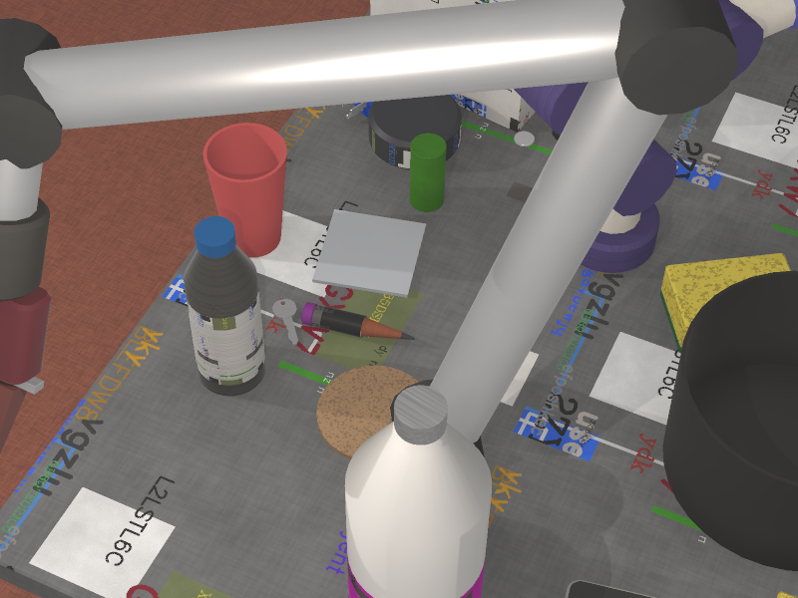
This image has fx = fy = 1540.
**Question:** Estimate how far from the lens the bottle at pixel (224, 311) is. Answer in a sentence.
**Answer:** From the look of it, the bottle at pixel (224, 311) is 1.16 m from the camera.

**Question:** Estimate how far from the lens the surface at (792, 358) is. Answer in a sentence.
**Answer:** From the look of it, the surface at (792, 358) is 1.26 m from the camera.

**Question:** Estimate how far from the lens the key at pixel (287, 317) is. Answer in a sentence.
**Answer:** From the look of it, the key at pixel (287, 317) is 1.29 m from the camera.

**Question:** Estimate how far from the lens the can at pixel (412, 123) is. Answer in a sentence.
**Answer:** From the look of it, the can at pixel (412, 123) is 1.40 m from the camera.

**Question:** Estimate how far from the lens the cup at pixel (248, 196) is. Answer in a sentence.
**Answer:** From the look of it, the cup at pixel (248, 196) is 1.27 m from the camera.

